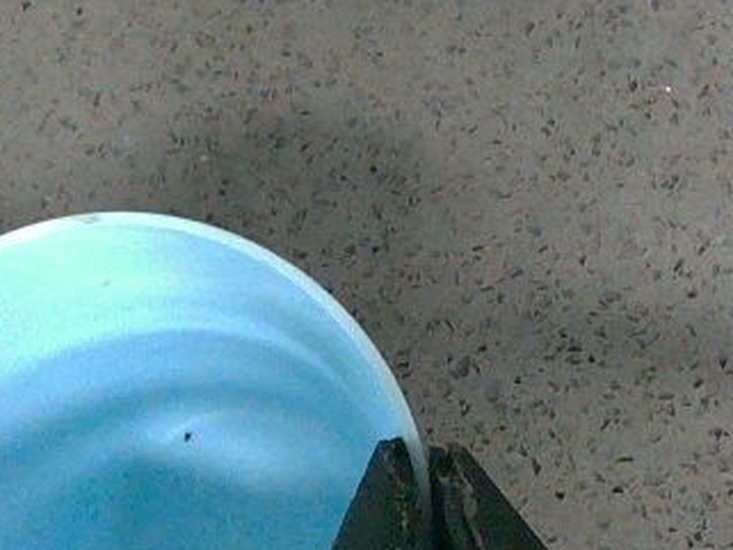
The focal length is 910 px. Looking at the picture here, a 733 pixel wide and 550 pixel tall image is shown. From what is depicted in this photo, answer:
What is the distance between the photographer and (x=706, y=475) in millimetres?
185

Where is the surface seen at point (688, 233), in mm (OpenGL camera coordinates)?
(69, 9, -198)

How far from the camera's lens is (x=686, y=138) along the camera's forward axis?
0.204 metres

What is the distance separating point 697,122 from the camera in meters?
0.205

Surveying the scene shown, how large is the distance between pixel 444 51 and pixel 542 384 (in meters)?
0.080

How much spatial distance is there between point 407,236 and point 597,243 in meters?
0.041

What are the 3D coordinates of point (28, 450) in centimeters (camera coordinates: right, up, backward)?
(-5.5, -2.8, -14.4)

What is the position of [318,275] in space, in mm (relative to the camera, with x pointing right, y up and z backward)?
(-11, 0, -201)

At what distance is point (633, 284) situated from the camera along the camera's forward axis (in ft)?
0.644

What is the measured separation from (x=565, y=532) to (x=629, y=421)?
0.086ft

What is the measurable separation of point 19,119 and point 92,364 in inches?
3.78

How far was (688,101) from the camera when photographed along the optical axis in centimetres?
20.6

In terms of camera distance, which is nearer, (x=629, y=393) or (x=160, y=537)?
(x=160, y=537)

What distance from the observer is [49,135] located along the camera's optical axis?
213 millimetres

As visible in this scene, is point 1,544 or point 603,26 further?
point 603,26

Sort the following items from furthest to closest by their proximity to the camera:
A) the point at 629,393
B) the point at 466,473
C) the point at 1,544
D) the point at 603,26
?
1. the point at 603,26
2. the point at 629,393
3. the point at 1,544
4. the point at 466,473

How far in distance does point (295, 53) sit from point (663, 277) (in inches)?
3.83

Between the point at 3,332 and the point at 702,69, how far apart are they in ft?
0.528

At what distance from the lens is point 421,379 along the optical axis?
193 mm

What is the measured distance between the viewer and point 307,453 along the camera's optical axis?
17.1 centimetres

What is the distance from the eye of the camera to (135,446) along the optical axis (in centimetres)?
16.8

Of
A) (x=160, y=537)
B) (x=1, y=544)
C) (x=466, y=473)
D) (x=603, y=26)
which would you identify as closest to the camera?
(x=466, y=473)

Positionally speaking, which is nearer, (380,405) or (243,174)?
(380,405)
